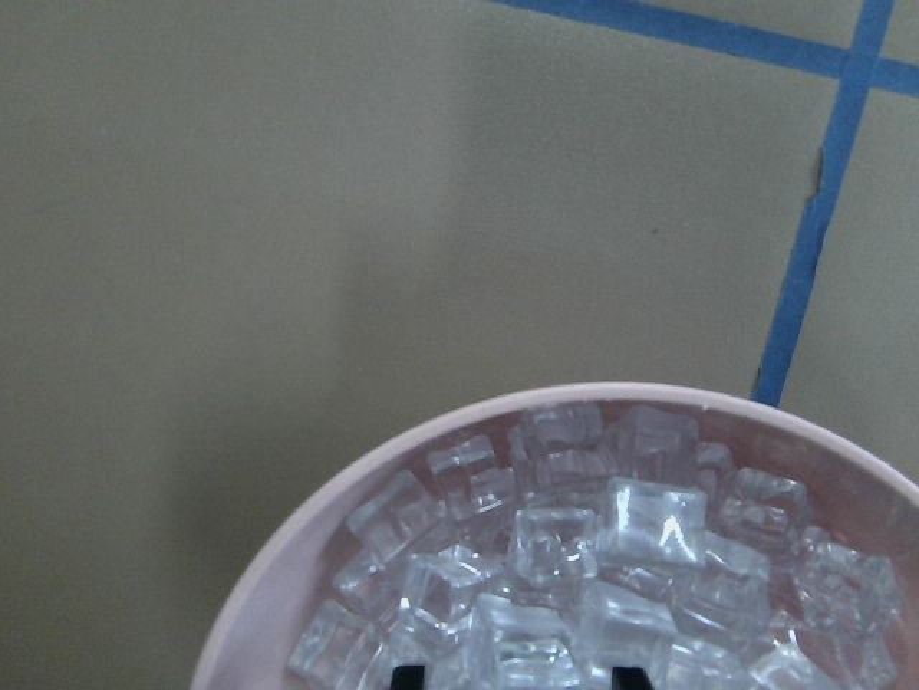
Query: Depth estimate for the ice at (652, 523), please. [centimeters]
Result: About 17 cm from the camera.
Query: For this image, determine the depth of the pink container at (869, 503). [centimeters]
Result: Somewhere near 16 cm.
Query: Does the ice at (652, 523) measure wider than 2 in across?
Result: no
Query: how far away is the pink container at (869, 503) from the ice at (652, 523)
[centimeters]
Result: Just about 5 cm.
